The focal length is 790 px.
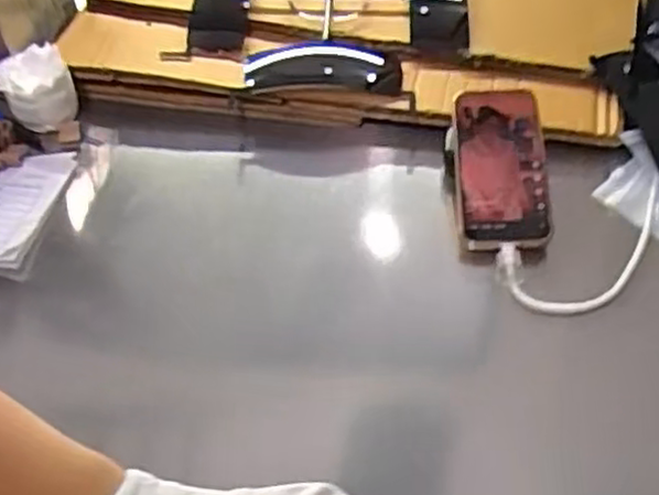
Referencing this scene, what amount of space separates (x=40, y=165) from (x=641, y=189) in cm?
54.9

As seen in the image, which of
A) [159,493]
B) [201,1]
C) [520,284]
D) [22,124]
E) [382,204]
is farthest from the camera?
[201,1]

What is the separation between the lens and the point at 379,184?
72.2 cm

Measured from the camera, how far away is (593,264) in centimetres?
64.3

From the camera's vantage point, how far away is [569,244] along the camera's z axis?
2.169 feet

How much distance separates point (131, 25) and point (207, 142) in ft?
0.54

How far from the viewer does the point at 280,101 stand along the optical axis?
29.87 inches

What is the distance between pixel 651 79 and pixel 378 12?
0.922ft

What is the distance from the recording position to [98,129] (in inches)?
31.75

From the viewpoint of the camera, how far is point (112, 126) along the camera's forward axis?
823 mm

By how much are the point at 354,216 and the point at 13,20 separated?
1.468ft

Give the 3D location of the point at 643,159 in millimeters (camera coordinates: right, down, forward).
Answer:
(276, -78, 702)

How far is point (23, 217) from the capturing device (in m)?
0.71

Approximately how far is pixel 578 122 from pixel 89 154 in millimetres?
466

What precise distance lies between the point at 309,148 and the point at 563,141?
0.24 m

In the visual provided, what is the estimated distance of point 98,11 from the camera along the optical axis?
878 mm

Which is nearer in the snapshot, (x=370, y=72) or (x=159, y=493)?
(x=159, y=493)

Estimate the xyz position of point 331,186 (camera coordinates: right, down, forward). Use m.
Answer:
(0.002, -0.055, 0.718)

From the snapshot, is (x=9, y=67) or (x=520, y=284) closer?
(x=520, y=284)

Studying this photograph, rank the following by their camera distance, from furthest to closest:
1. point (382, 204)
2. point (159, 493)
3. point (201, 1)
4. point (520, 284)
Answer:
point (201, 1), point (382, 204), point (520, 284), point (159, 493)

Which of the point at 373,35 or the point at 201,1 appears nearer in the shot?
the point at 373,35

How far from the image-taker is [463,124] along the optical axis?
0.71 meters

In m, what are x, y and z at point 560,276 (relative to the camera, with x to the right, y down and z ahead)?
(0.185, 0.023, 0.638)
